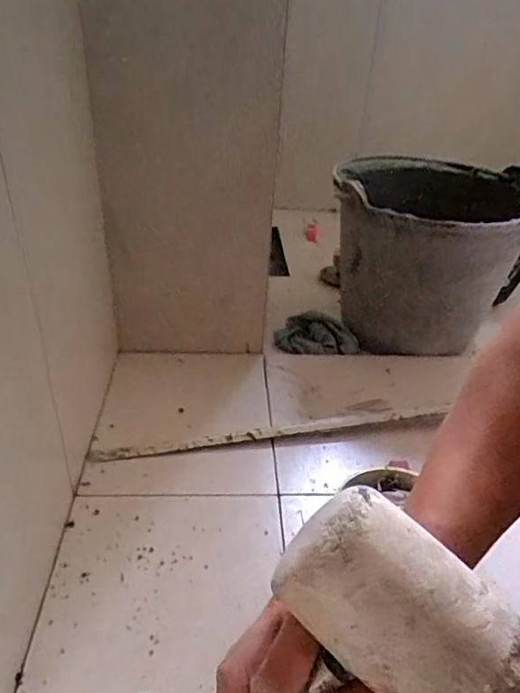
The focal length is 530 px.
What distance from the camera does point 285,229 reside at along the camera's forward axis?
1.375 metres

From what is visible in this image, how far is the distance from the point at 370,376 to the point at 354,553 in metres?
0.610

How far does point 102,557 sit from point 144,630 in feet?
0.297

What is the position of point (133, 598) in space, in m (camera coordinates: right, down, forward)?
(-0.118, 0.235, 0.470)

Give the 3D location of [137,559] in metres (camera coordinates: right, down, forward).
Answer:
(-0.122, 0.212, 0.506)

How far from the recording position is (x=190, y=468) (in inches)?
24.18

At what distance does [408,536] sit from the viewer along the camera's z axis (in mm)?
220

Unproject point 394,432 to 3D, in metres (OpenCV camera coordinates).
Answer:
(0.173, 0.111, 0.675)

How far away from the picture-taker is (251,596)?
0.475 metres

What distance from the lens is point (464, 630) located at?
20.2 cm

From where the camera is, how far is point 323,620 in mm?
211

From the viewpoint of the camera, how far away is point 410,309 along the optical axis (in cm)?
80.3

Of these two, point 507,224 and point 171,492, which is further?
point 507,224

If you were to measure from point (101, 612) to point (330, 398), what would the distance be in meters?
0.418

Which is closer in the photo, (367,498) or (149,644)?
(367,498)

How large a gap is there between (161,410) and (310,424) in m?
0.199

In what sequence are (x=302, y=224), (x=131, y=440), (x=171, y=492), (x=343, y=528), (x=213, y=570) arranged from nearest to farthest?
(x=343, y=528) < (x=213, y=570) < (x=171, y=492) < (x=131, y=440) < (x=302, y=224)

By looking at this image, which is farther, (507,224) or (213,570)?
(507,224)

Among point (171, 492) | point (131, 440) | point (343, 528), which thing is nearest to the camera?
point (343, 528)

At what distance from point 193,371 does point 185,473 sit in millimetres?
209

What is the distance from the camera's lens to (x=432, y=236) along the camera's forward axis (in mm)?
725

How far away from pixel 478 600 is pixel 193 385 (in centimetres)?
57.3

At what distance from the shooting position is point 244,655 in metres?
0.254
